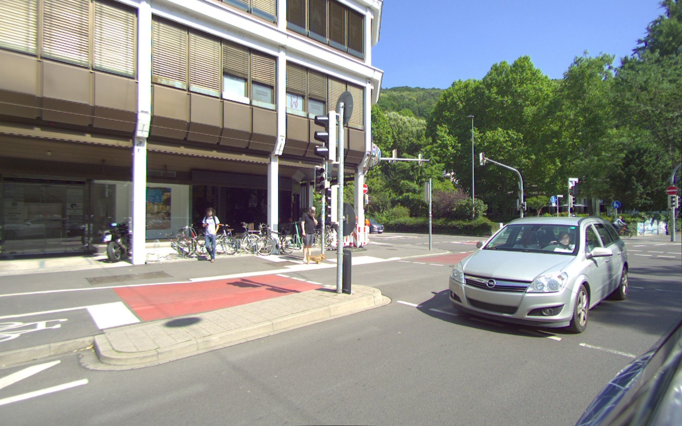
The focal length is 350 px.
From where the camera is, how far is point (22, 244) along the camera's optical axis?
1503 cm

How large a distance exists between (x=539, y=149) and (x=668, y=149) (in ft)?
80.5

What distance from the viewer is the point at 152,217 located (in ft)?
46.2

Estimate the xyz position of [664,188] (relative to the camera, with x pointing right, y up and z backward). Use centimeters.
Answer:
(2652, 161, -2851)

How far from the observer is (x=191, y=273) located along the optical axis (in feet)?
30.5

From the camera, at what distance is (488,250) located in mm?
5599

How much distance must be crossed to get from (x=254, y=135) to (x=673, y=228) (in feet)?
117

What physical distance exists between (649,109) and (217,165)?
4028cm

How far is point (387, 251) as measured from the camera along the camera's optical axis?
1503cm

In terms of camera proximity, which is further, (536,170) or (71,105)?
(536,170)

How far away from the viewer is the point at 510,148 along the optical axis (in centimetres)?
7558

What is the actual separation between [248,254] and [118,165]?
5.54 metres

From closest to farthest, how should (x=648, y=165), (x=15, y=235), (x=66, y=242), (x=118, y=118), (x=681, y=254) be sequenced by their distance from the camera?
(x=118, y=118) < (x=681, y=254) < (x=15, y=235) < (x=66, y=242) < (x=648, y=165)

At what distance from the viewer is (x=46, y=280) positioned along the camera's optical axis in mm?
8113

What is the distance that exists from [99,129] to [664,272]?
15.7 meters

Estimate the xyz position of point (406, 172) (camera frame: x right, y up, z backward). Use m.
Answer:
(9.50, 4.70, -47.67)

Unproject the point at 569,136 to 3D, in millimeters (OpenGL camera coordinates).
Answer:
(36851, 11091, -55745)

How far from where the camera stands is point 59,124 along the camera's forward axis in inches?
371

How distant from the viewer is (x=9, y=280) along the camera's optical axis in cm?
792

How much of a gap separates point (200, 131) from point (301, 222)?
4344mm

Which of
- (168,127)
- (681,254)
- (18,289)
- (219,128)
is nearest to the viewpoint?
(18,289)

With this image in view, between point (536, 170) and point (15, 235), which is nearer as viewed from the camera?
point (15, 235)

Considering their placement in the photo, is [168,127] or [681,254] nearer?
[168,127]
